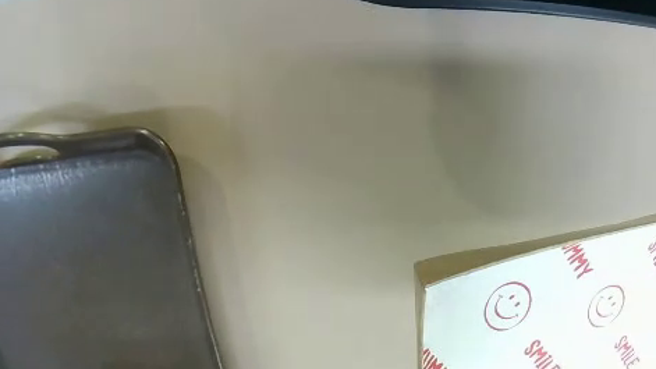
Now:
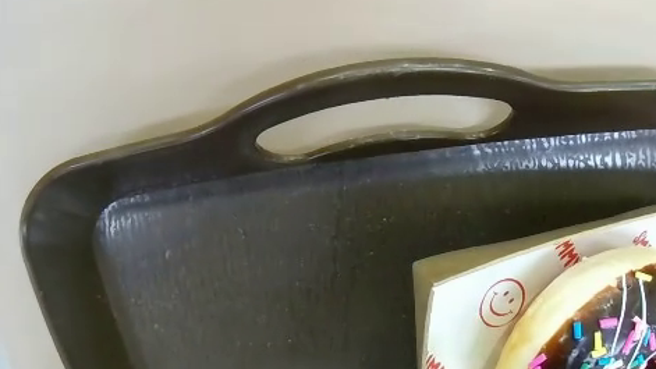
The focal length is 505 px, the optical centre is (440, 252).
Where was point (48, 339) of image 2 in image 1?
out of view
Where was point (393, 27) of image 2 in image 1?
[22, 104]
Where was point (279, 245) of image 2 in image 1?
out of view
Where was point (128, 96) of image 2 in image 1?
out of view
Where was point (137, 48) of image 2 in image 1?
out of view
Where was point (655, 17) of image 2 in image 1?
[133, 81]
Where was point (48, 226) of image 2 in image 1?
out of view
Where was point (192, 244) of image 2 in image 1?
out of view
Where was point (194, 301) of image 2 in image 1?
out of view
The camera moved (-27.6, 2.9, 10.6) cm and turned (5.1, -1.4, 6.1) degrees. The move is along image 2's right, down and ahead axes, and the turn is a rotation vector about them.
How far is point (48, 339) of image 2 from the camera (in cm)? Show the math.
In image 1: out of view, so can't triangulate
Depth by eye ≈ 18.4 cm
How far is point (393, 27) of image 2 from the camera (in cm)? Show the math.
In image 1: (22, 104)
Lens distortion: too large to triangulate
Depth by eye ≈ 16.1 cm
